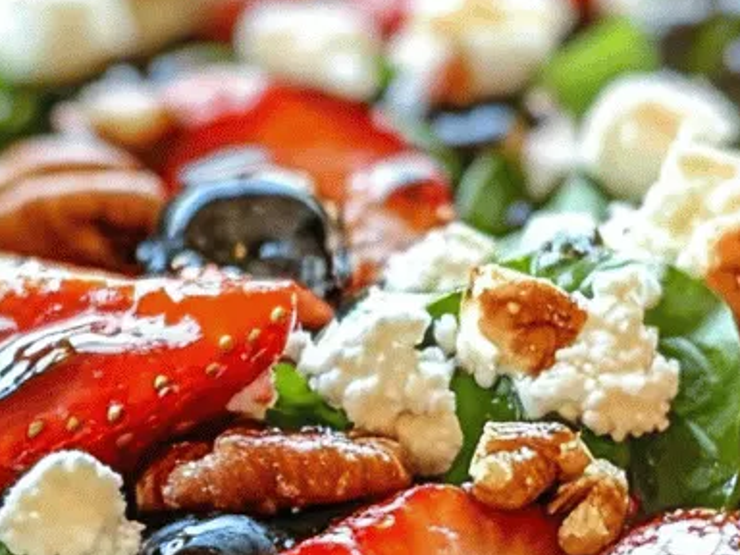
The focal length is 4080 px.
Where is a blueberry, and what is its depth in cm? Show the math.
Position in the image: (251, 232)
Edge pixels: (158, 222), (342, 245)
Span in the image = √((342 − 158)² + (245 − 222)²) = 185 px
Actual span ≈ 1.6 cm
Distance = focal length × actual span ÷ span in the image = 4080 × 1.6 ÷ 185 = 35.3 cm
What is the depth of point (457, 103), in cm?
38.0
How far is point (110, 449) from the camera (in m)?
0.327
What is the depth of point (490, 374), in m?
0.326
